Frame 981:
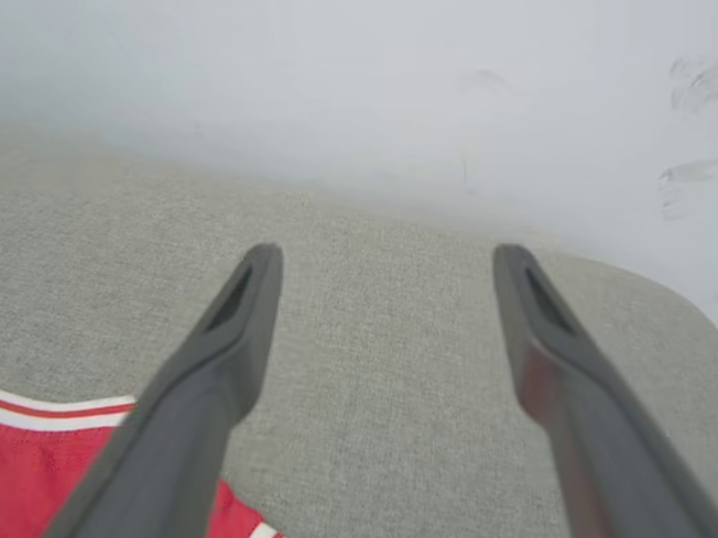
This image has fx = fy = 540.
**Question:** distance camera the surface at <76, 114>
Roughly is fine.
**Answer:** ~58 centimetres

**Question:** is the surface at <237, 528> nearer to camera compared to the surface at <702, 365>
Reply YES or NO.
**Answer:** YES

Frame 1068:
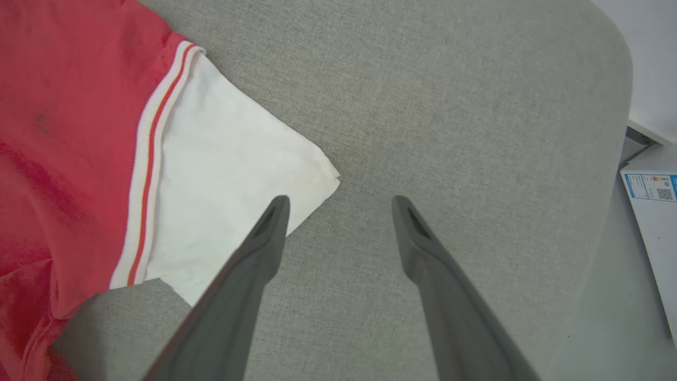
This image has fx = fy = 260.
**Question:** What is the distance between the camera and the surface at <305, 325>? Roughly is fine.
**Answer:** ~19 centimetres

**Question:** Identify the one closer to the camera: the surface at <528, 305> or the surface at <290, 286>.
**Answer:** the surface at <290, 286>

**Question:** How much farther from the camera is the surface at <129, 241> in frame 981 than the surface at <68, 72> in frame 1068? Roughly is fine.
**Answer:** 19 centimetres

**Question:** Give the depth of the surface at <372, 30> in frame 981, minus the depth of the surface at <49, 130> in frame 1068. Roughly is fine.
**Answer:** 31 centimetres

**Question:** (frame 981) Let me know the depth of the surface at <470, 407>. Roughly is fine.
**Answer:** ~29 centimetres

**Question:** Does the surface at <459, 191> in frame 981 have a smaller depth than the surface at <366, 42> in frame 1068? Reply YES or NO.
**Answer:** NO

